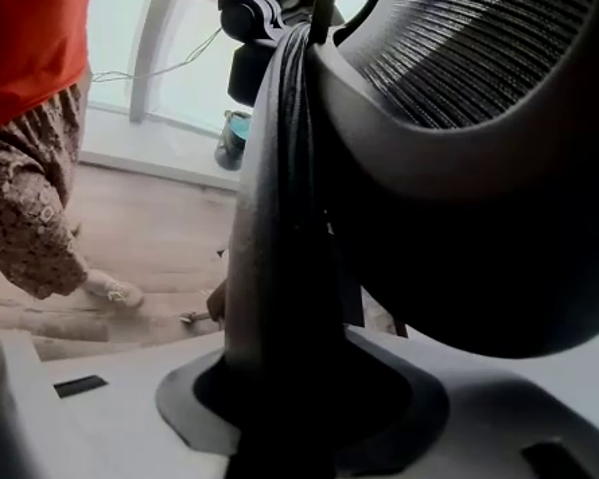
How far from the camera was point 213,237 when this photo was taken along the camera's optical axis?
1029mm

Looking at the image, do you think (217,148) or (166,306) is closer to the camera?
(166,306)

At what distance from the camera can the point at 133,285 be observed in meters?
0.73

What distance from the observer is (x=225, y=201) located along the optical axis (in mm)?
1155

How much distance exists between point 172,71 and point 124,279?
103.1cm

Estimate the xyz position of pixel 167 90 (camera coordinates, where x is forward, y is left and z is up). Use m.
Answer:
(0.827, 0.735, 0.790)

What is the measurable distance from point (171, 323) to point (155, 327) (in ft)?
0.23

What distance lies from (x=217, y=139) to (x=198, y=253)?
74.3 centimetres

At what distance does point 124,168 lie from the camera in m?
0.82

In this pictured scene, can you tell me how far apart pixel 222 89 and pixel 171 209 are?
2.473ft

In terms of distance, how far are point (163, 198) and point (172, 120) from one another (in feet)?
1.60

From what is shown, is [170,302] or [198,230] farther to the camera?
[198,230]

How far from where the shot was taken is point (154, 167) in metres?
0.88

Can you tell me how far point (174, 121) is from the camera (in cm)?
97.9

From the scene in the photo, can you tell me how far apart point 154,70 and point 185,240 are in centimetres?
88.0

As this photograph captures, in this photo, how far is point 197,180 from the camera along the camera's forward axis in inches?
41.57

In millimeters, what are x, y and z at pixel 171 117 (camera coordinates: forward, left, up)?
(965, 768, 700)

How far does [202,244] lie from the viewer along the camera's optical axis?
980 millimetres

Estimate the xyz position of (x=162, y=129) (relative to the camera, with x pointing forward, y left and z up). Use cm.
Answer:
(93.8, 79.5, 60.6)

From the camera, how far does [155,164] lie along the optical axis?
0.87 m
